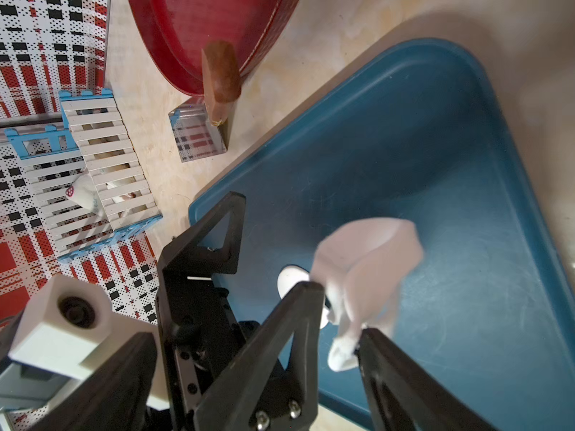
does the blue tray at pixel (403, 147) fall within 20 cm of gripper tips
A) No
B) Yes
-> B) Yes
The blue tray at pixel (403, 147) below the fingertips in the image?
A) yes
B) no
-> B) no
